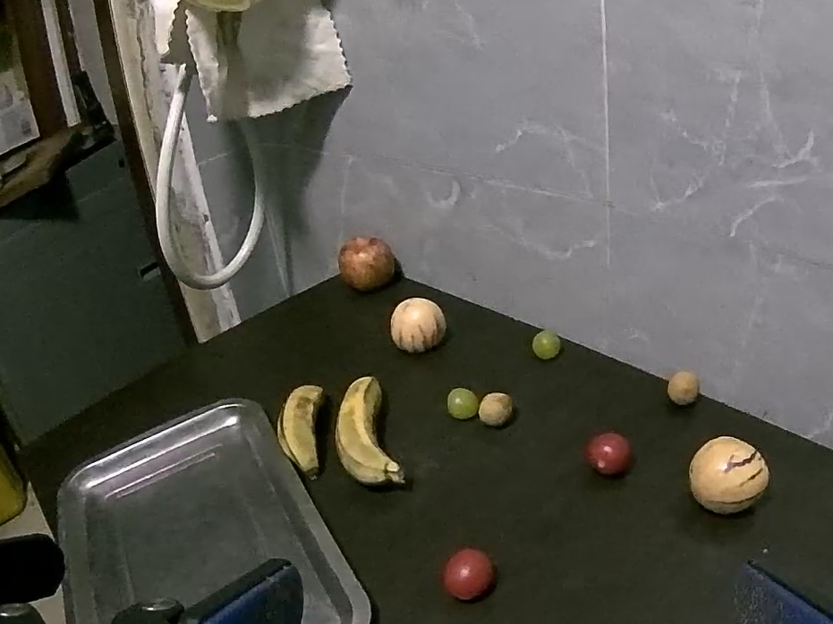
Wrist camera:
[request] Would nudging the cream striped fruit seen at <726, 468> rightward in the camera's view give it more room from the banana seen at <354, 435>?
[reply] yes
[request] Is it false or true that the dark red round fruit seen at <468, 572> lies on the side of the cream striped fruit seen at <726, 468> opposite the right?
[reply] true
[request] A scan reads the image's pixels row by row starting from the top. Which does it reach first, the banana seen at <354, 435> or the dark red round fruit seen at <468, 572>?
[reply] the banana
